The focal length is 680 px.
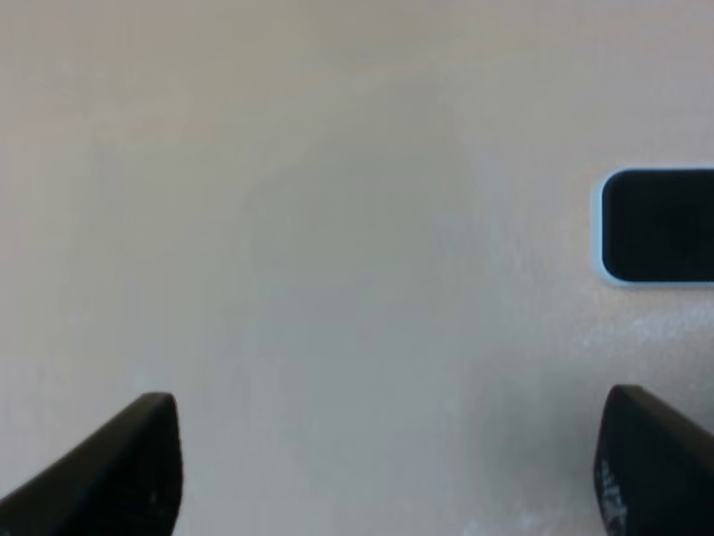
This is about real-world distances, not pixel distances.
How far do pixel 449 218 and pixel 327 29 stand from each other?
119mm

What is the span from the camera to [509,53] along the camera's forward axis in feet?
1.168

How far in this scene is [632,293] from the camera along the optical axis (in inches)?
13.81

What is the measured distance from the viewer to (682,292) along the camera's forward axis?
1.143 feet

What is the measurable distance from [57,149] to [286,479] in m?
0.218

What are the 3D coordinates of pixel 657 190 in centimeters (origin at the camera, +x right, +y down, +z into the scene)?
(14.6, -3.6, 33.2)

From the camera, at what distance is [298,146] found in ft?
1.196

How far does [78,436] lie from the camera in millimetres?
373

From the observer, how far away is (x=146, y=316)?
371 mm

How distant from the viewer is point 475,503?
1.168 ft

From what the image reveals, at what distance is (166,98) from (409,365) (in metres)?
0.194

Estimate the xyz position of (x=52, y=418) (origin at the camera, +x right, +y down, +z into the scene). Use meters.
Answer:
(-0.166, 0.084, 0.374)

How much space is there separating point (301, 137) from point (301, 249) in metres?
0.060

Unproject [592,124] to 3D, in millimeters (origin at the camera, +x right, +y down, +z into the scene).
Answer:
(122, -72, 353)

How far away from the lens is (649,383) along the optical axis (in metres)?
0.350

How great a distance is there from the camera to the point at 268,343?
36.5 centimetres

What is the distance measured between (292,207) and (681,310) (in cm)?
20.7

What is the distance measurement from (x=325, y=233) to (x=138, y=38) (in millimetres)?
147
